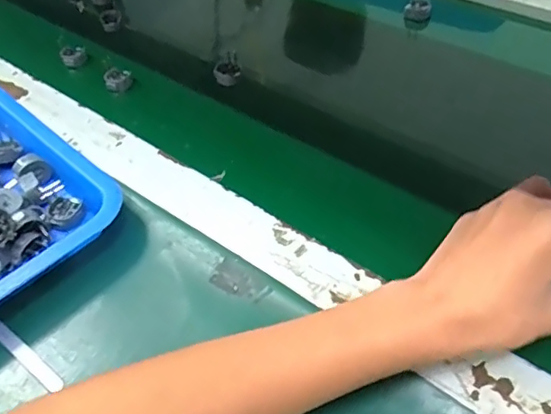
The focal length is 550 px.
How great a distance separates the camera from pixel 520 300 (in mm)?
293

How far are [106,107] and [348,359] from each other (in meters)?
0.40

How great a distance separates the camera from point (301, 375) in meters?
0.27

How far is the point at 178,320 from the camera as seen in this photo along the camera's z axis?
366mm

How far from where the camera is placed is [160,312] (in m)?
0.37

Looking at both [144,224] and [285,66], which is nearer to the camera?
[144,224]

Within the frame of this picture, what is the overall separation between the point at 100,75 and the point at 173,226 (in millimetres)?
248

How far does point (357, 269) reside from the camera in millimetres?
389

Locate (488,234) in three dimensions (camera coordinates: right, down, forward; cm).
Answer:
(12.2, 1.6, 31.4)

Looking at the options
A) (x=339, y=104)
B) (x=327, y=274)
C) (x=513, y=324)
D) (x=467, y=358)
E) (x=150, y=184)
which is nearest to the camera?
(x=513, y=324)

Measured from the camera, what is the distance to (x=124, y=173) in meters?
0.49

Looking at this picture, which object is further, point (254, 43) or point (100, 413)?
point (254, 43)

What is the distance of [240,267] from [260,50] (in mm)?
1066

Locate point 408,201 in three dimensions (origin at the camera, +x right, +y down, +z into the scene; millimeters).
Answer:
(144, -6, 591)

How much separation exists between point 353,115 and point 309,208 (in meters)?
0.92

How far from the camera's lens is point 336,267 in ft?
1.28

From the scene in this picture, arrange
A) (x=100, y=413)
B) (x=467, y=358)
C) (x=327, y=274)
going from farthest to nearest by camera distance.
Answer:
(x=327, y=274)
(x=467, y=358)
(x=100, y=413)

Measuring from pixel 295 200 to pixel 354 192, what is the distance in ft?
0.21

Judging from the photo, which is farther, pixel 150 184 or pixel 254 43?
pixel 254 43

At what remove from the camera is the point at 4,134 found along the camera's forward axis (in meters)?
0.50

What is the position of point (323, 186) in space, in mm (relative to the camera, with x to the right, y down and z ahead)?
(51, -22, 582)

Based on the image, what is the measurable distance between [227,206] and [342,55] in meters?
1.02

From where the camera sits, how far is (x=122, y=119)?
558 millimetres
